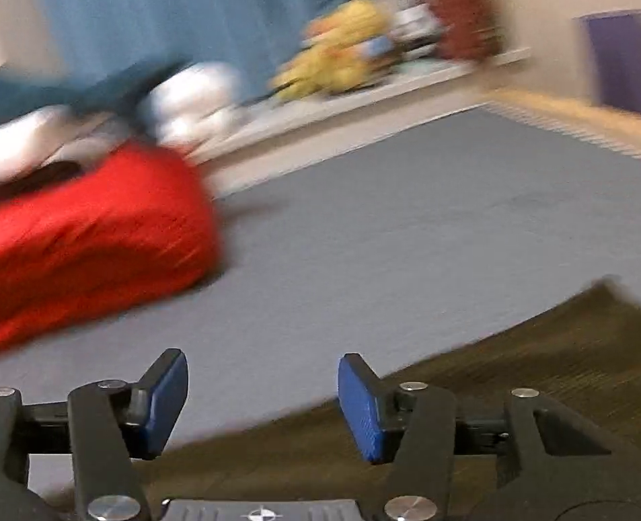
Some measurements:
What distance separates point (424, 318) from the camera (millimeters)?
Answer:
Point (424, 318) has a depth from the camera of 729 mm.
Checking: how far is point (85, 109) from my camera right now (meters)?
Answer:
Point (85, 109) lies at roughly 0.961 m from the camera.
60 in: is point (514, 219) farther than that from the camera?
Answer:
no
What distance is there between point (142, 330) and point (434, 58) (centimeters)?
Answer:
A string stretched from point (142, 330) to point (434, 58) would measure 121.1 cm.
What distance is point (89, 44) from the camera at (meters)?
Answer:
Point (89, 44) sits 1.735 m from the camera.
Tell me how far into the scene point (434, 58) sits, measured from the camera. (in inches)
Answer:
Point (434, 58) sits 59.3 in from the camera.
